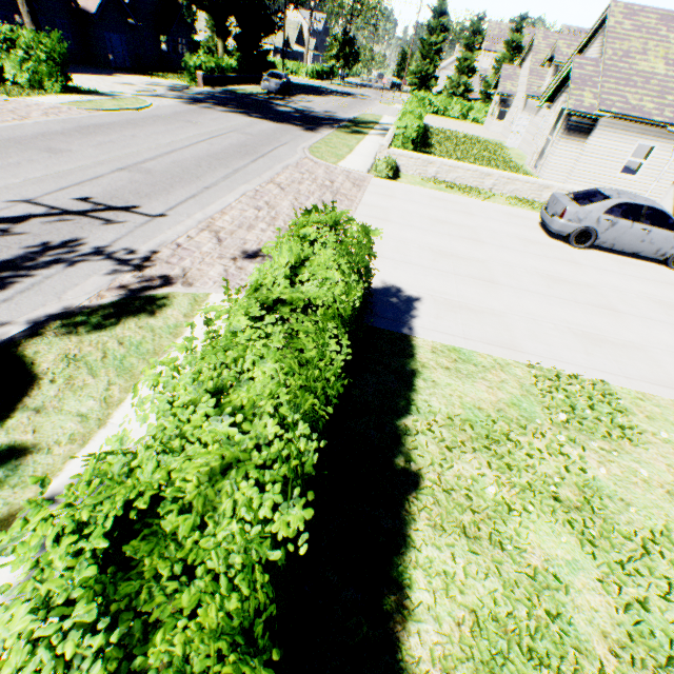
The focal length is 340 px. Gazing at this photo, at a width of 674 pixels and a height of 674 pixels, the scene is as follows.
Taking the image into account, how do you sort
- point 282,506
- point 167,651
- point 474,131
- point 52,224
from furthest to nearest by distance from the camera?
1. point 474,131
2. point 52,224
3. point 282,506
4. point 167,651

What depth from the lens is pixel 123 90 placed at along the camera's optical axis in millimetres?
20797

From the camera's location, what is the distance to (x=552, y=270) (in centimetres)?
905

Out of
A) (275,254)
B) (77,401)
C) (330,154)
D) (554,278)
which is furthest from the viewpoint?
(330,154)

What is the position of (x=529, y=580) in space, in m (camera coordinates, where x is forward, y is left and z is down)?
(3.20, -1.82, 2.31)

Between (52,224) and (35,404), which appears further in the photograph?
(52,224)

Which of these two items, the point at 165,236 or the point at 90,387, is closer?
the point at 90,387

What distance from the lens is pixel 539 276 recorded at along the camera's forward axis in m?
8.61

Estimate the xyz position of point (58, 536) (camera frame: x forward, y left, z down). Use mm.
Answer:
(1463, 1209, 866)

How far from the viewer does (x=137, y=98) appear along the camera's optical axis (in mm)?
18734

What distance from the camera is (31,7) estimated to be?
15547 mm

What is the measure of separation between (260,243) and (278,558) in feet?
22.4

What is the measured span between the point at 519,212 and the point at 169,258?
495 inches

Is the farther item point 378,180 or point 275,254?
point 378,180

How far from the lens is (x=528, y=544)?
11.3 ft

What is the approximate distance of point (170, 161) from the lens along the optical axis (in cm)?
1127

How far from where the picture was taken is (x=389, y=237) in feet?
29.8

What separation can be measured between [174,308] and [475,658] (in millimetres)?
5453

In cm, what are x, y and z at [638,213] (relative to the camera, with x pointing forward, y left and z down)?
(993, -889, -365)

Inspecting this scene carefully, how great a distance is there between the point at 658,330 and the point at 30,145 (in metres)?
17.7

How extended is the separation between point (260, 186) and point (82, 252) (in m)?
5.81

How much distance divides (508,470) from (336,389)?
2.76 m

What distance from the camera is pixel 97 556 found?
1.71m
